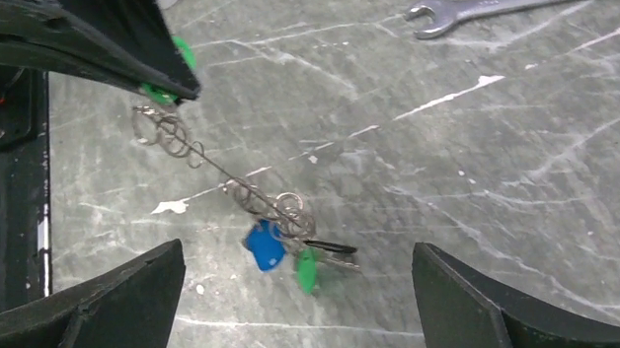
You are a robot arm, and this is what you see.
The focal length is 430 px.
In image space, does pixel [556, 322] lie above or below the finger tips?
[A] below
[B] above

A

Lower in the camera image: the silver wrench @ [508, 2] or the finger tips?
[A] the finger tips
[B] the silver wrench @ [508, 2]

A

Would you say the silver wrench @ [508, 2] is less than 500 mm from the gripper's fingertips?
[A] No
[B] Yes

B

